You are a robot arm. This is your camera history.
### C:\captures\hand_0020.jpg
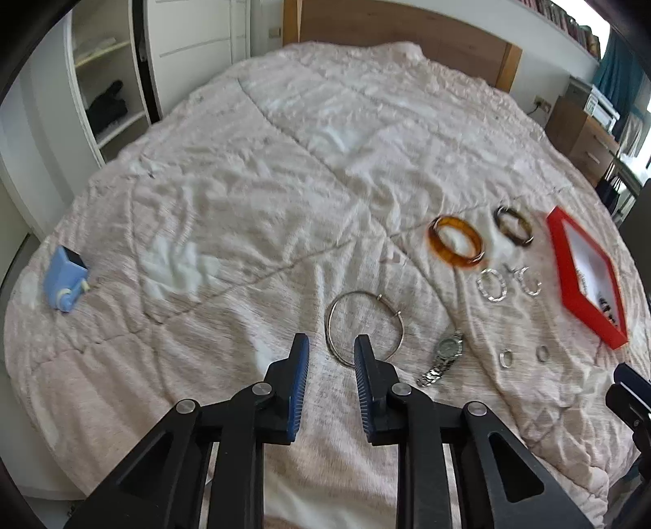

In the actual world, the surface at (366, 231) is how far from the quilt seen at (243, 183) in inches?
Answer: 6.4
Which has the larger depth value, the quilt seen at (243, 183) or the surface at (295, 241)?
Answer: quilt seen at (243, 183)
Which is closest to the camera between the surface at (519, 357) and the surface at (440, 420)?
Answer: surface at (440, 420)
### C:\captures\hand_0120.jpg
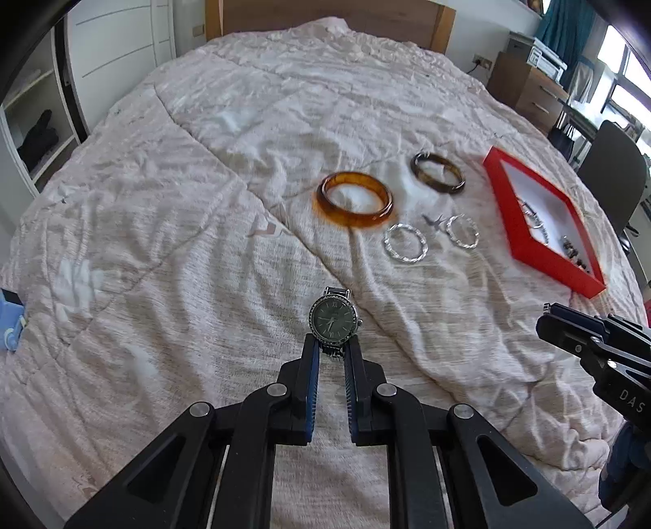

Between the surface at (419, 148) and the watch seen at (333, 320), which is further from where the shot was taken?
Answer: surface at (419, 148)
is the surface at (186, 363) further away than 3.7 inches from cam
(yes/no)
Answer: yes
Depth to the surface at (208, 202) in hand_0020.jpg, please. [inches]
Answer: 10.4
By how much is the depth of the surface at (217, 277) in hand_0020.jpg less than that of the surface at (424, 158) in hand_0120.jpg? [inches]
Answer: 2.8
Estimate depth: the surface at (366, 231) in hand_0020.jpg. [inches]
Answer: 10.1
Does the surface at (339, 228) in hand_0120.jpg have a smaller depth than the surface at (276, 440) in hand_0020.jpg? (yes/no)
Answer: no
